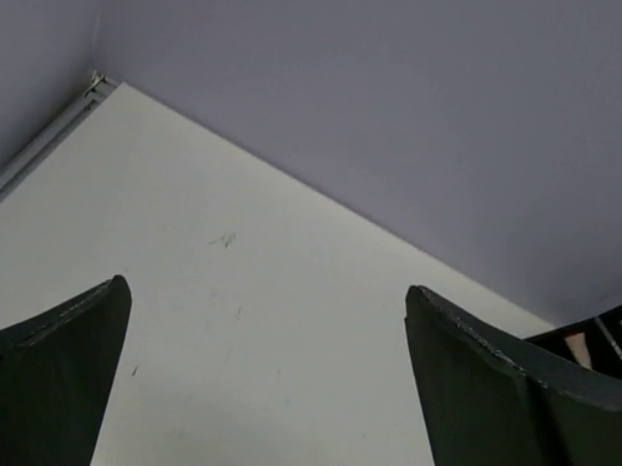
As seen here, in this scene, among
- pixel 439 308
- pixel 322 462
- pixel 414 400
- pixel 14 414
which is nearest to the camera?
pixel 14 414

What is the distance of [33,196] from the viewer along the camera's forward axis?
0.546 meters

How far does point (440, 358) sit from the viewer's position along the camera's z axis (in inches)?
4.68

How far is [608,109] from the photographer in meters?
0.589

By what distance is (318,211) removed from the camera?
754 mm

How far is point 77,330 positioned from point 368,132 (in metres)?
0.614

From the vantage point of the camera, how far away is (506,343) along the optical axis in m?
0.100

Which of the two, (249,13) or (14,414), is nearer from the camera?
(14,414)

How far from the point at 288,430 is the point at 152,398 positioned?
0.154 metres

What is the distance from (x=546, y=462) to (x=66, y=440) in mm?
95

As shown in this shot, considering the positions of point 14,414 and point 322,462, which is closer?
point 14,414

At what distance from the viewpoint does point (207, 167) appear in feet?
2.286

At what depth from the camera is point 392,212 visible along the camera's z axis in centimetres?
77.9

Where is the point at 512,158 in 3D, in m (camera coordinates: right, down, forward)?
(0.269, -0.099, 0.665)

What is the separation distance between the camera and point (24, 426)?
0.288 ft

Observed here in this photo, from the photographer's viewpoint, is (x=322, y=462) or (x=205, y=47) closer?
(x=322, y=462)

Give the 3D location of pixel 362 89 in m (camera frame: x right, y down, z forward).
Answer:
(0.066, -0.188, 0.642)

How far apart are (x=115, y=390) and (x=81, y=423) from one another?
404mm

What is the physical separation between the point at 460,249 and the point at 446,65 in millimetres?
319

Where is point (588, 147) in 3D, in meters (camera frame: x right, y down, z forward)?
(0.350, -0.108, 0.629)

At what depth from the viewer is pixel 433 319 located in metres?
0.126

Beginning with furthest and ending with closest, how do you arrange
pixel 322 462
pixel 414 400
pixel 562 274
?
pixel 562 274, pixel 414 400, pixel 322 462

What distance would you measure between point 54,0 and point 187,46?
0.584 ft
